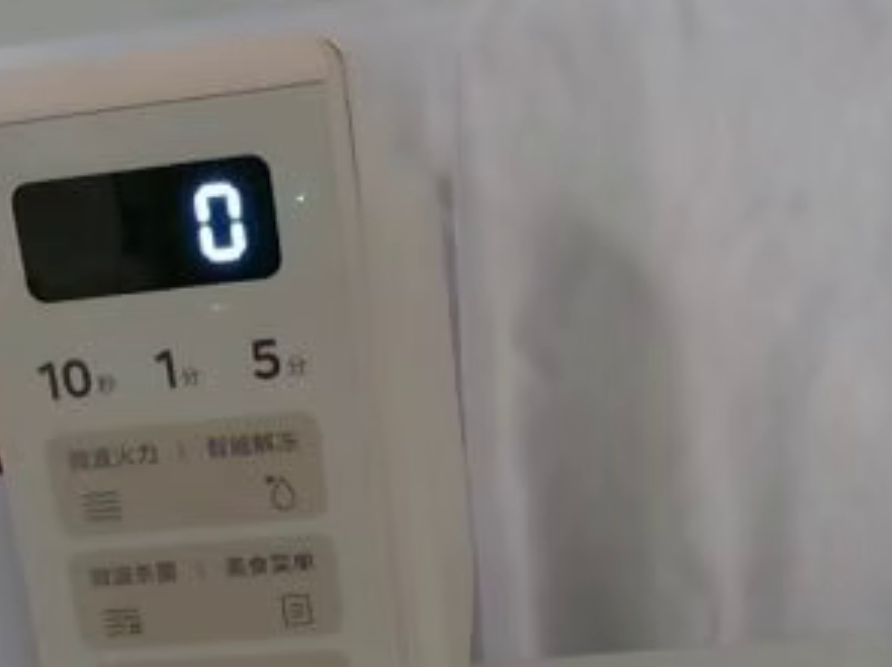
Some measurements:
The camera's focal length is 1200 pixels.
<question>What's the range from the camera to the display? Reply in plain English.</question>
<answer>235mm from the camera.</answer>
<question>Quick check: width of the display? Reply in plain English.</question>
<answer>I'd put it at 23mm.</answer>
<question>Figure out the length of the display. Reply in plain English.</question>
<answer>Approximately 51mm.</answer>
